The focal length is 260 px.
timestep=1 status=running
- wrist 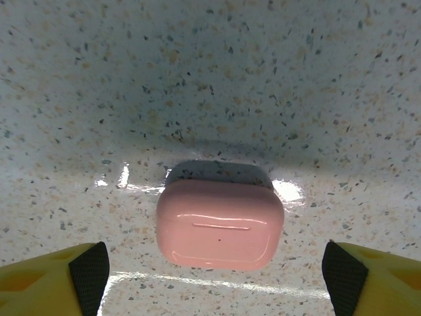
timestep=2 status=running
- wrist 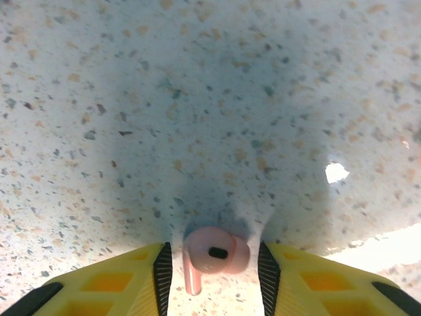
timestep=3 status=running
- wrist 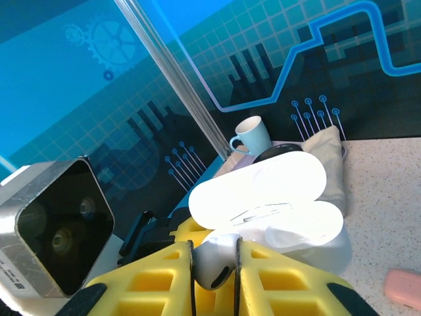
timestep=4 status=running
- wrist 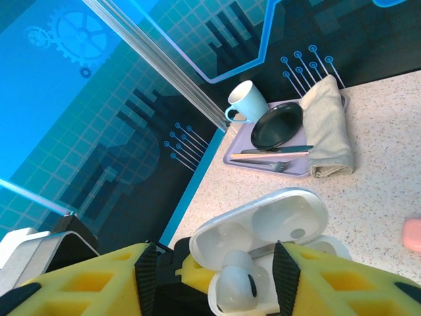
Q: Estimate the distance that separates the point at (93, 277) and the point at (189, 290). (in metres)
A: 0.072
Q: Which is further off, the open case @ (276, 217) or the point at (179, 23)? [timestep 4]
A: point at (179, 23)
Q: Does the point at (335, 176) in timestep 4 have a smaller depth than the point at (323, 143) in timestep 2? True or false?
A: false
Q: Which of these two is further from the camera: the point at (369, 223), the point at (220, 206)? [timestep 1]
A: point at (369, 223)
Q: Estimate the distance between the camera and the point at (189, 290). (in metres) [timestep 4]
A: 0.130
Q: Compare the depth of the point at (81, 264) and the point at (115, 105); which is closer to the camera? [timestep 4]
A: point at (81, 264)
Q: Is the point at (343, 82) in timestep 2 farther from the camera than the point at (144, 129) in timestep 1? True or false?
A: false
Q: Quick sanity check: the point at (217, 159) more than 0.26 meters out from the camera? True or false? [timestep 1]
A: false
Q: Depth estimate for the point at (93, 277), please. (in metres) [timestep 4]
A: 0.070
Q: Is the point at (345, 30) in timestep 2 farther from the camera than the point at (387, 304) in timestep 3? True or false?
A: false
